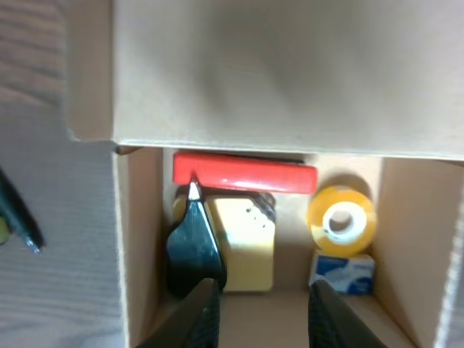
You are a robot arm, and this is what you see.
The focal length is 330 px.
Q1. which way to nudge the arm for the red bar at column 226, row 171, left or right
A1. left

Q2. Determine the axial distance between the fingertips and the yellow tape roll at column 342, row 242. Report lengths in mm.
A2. about 155 mm

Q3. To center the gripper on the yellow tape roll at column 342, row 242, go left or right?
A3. right

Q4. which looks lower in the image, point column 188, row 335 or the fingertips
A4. point column 188, row 335

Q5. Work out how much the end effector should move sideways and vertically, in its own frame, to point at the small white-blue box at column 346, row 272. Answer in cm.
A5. right 7.5 cm / down 12.4 cm

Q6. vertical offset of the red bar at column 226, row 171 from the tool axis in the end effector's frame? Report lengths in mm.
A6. down 26 mm

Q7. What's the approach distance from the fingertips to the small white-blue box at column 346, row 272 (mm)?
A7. about 149 mm

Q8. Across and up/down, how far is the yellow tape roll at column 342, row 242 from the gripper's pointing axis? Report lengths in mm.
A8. right 69 mm / down 96 mm

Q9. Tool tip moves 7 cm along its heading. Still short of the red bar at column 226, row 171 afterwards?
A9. yes

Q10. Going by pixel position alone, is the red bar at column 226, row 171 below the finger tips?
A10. no

